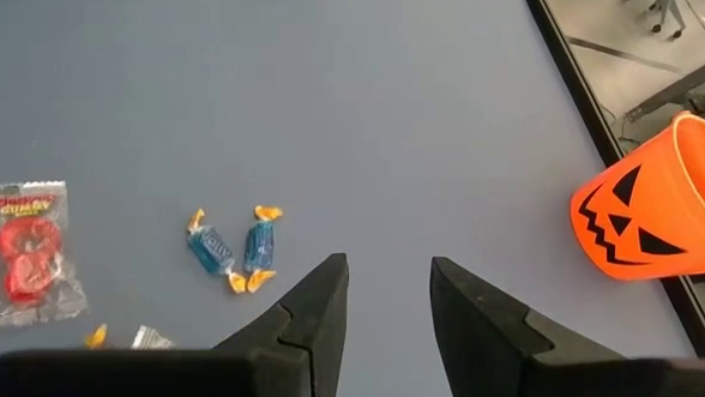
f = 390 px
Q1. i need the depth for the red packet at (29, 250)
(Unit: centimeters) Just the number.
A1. 20.1

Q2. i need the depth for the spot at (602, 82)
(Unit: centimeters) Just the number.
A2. 255.8

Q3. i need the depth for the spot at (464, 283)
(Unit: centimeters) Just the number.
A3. 8.6

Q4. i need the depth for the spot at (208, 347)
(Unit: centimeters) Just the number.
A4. 22.2

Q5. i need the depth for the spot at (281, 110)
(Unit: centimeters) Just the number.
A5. 31.1

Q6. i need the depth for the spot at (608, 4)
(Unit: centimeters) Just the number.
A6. 316.0

